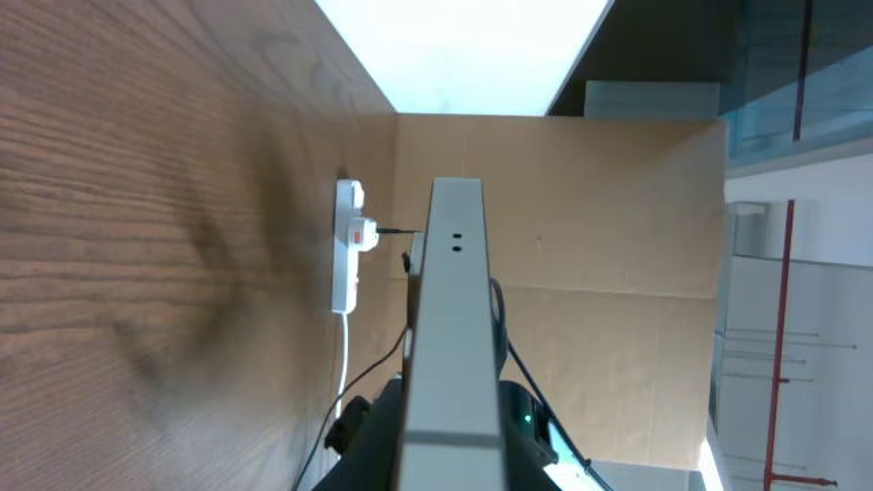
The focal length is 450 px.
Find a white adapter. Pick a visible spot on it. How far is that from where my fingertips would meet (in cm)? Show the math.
Where the fingertips would meet: pixel (435, 402), depth ≈ 9.5 cm
White adapter: pixel (356, 236), depth ≈ 65.7 cm
Forward = object depth - fingertip depth = 65.7 - 9.5 = 56.2 cm
Right of the fingertips ≈ -12.3 cm
Down from the fingertips ≈ -4.8 cm
Straight-line distance = sqrt(forward^2 + right^2 + down^2) = sqrt(56.2^2 + (-12.3)^2 + (-4.8)^2) = 57.7 cm
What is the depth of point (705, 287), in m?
1.00
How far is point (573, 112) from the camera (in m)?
1.03
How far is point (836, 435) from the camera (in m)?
2.92
